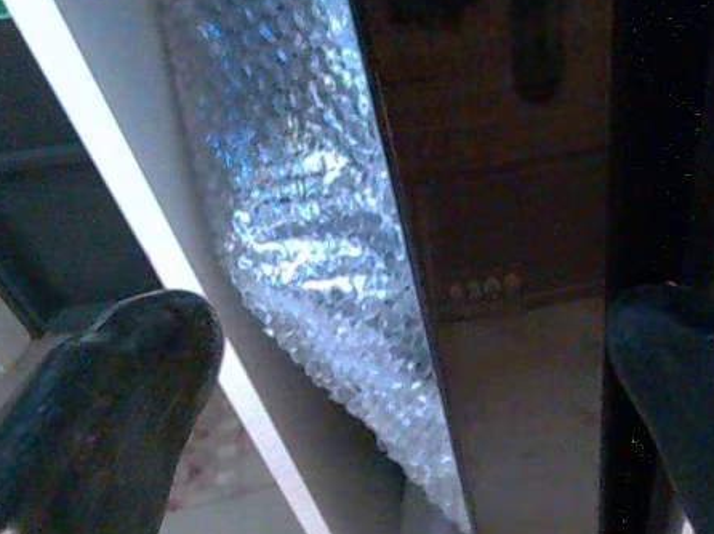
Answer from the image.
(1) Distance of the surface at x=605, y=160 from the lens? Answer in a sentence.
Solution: It's 4.6 inches away.
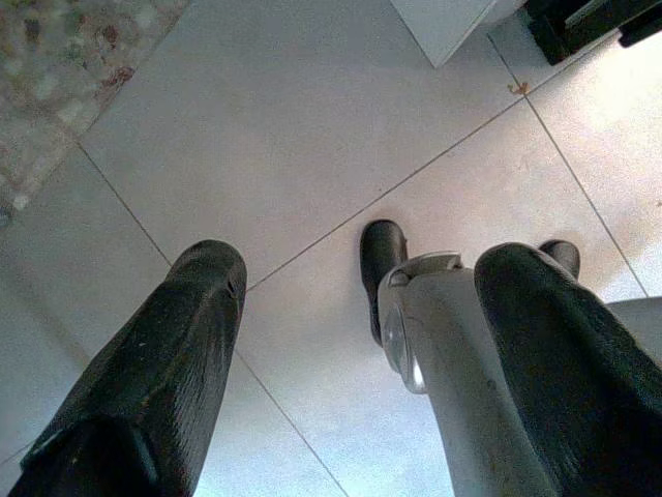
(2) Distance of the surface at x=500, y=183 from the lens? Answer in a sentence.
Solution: It's 23.8 inches away.
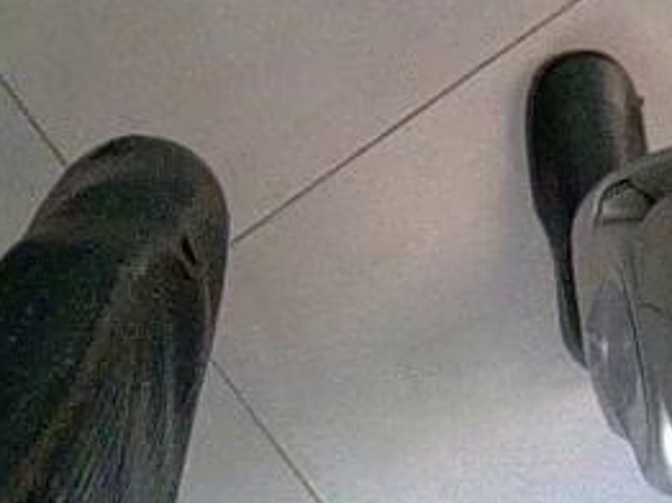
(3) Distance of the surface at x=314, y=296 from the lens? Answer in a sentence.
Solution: It's 25.8 inches away.
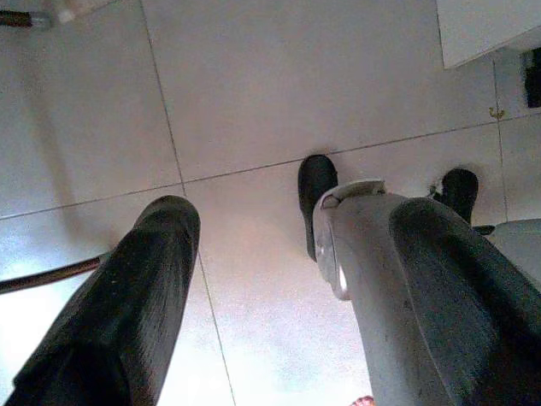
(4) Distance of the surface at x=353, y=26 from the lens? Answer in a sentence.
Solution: It's 21.9 inches away.
